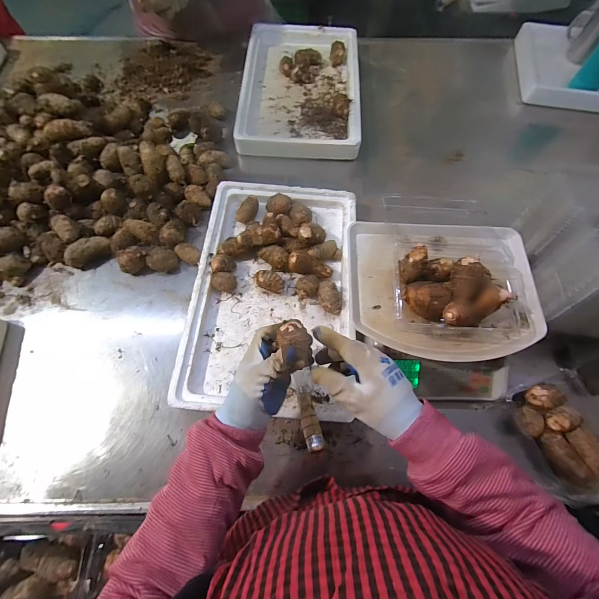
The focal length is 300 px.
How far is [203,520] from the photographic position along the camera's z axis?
0.30 m

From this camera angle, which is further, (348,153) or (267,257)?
(348,153)

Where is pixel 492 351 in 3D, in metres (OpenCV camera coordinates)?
(0.284, 0.077, 0.443)

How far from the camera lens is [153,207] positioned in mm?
627

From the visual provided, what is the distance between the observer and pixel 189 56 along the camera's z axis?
87.5cm

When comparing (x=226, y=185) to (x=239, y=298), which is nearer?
(x=239, y=298)

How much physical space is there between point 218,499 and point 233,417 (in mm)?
80

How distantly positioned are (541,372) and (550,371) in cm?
1.8

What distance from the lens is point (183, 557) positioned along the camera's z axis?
28.6 cm

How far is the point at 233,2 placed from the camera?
0.89 m

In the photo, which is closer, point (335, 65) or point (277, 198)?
point (277, 198)

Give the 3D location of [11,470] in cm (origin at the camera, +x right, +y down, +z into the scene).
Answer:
(-46.8, 27.8, 48.8)

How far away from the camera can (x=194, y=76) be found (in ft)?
2.82

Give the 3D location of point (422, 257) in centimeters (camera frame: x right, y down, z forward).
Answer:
(17.2, -5.8, 42.0)

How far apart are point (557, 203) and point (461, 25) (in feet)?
3.27

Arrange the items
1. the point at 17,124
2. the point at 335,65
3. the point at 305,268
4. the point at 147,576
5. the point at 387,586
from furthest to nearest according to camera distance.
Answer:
the point at 335,65 → the point at 17,124 → the point at 305,268 → the point at 147,576 → the point at 387,586

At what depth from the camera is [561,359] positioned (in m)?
0.57

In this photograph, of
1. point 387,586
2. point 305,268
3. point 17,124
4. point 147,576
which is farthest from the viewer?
point 17,124

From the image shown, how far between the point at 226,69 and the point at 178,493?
3.537 ft

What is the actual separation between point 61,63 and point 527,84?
1.38 m

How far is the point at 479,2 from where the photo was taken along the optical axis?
3.508ft

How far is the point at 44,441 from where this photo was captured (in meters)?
0.51

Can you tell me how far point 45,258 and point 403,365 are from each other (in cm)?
74.2
